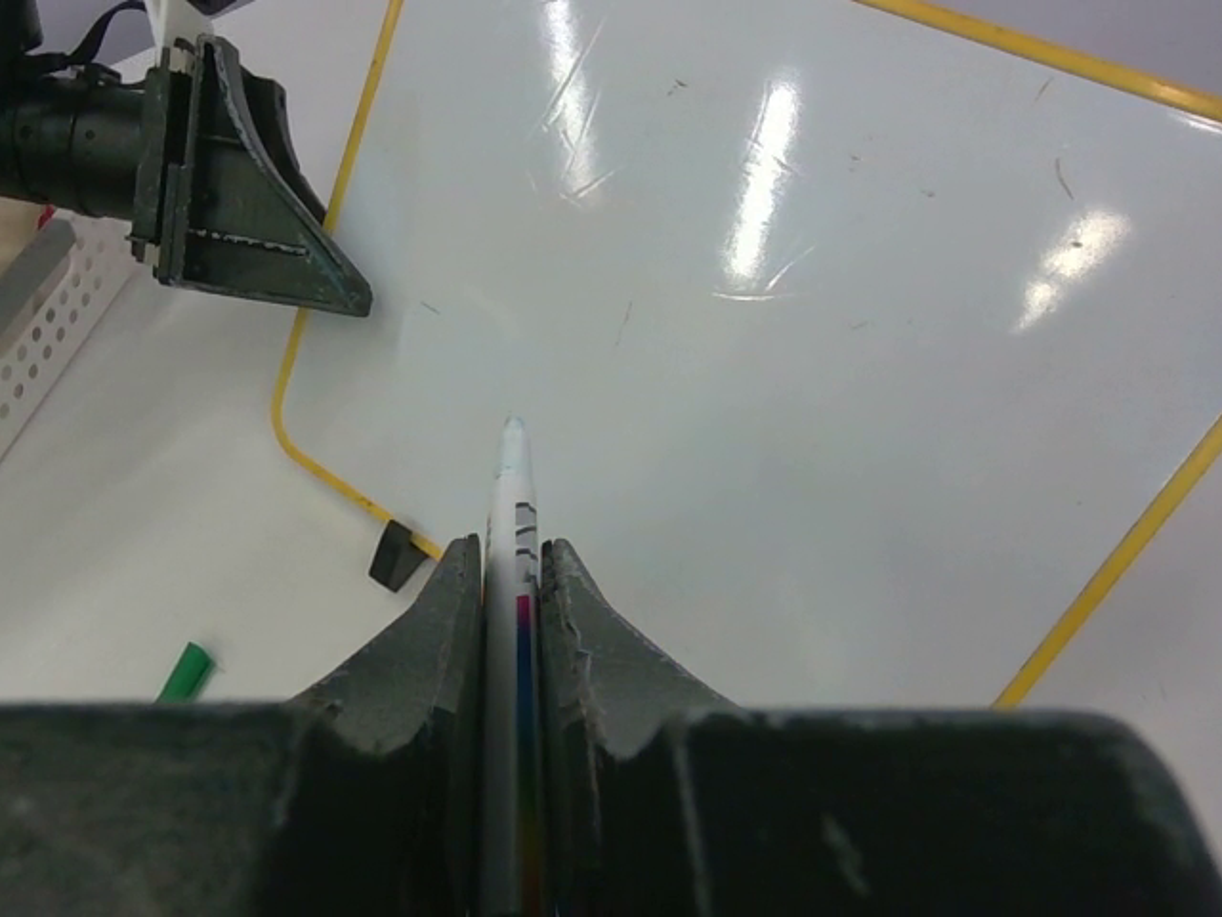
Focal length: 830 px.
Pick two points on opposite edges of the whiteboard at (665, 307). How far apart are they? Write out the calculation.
True span ≈ 33.4 cm
Edge pixels: (346, 202), (1169, 475)
Span in pixels = √((1169 − 346)² + (475 − 202)²) = 867 px
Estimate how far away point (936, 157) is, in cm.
26.9
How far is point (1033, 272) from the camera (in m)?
0.26
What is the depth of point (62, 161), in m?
0.34
